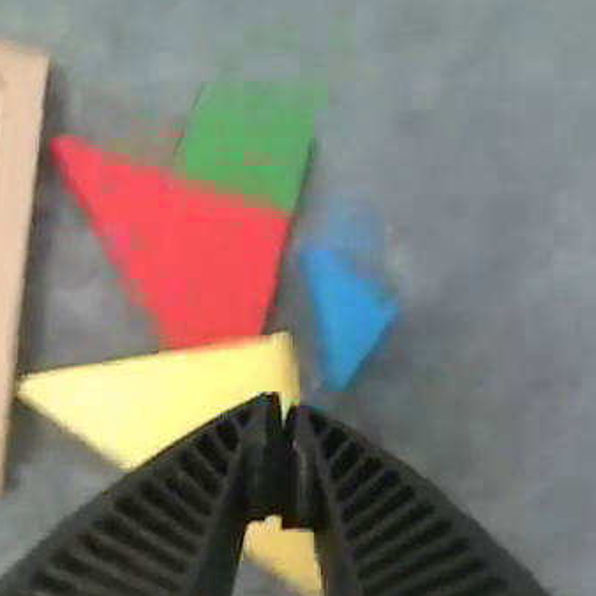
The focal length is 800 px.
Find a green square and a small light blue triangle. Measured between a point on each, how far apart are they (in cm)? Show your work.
Green square: pixel (249, 140), depth ~ 24.3 cm
Small light blue triangle: pixel (344, 305), depth ~ 23.0 cm
Difference in the image plane ~ 5.7 cm
Depth difference = 24.3 - 23.0 = 1.3 cm
Distance = sqrt(difference in the image plane**2 + depth difference**2) = sqrt(5.7**2 + 1.3**2) = 5.8 cm
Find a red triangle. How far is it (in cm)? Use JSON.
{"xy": [189, 245], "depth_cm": 22.2}
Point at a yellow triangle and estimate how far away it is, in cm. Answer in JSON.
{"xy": [161, 394], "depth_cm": 20.5}
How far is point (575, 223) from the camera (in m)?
0.274
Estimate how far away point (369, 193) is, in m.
0.252
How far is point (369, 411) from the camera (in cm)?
23.2
